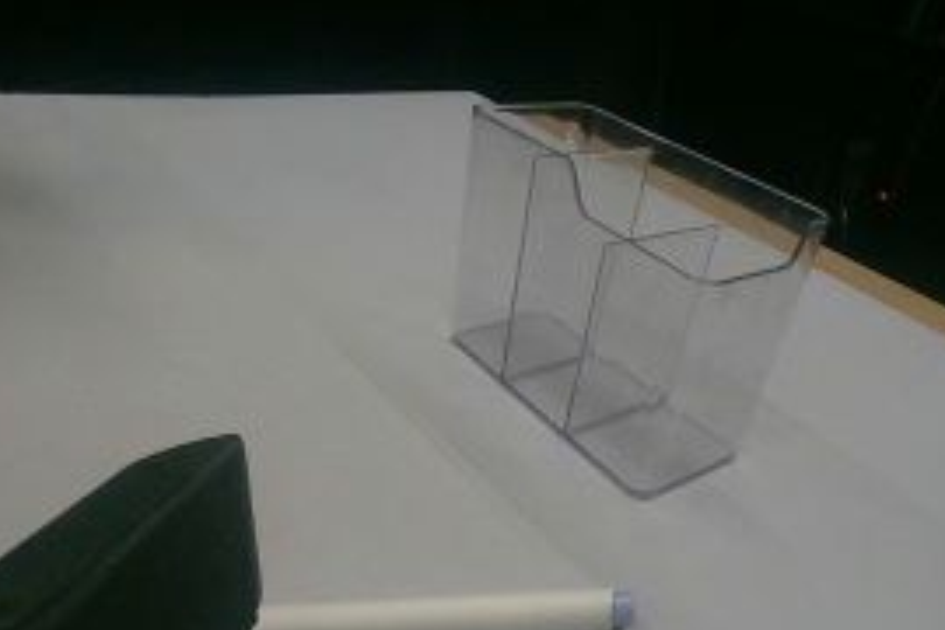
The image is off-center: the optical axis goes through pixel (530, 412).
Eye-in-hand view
What is the position of the white tube expressed in the camera frame? Axes: x right, y down, z forward. Answer in m.
[-0.053, 0.056, 0.196]
